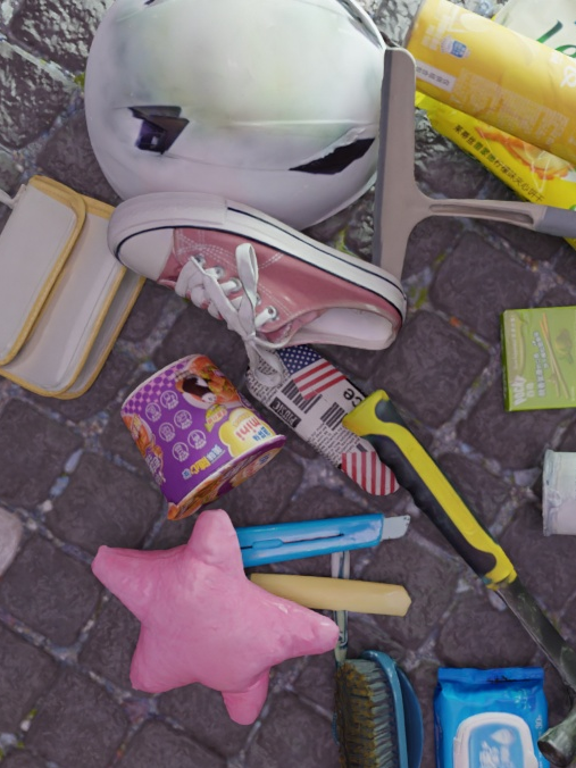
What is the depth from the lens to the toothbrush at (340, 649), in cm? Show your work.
Opposite edges: (339, 553), (339, 740)
Real size across the line of sight ≈ 15.7 cm
Size in pixels = 740 − 553 = 187 px
Focal length ≈ 1040 px
Depth = focal length × real size / size in pixels = 1040 × 15.7 / 187 = 87.3 cm
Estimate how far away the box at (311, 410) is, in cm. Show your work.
Opposite edges: (248, 357), (398, 484)
Real size across the line of sight ≈ 16.4 cm
Size in pixels = √((398 − 248)² + (484 − 357)²) = 197 px
Depth = focal length × real size / size in pixels = 1040 × 16.4 / 197 = 86.6 cm
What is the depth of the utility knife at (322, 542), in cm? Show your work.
Opposite edges: (240, 548), (408, 525)
Real size across the line of sight ≈ 14.1 cm
Size in pixels = √((408 − 240)² + (548 − 525)²) = 170 px
Depth = focal length × real size / size in pixels = 1040 × 14.1 / 170 = 86.3 cm
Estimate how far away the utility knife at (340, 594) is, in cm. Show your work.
Opposite edges: (253, 583), (410, 596)
Real size across the line of sight ≈ 13.1 cm
Size in pixels = √((410 − 253)² + (596 − 583)²) = 158 px
Depth = focal length × real size / size in pixels = 1040 × 13.1 / 158 = 86.2 cm
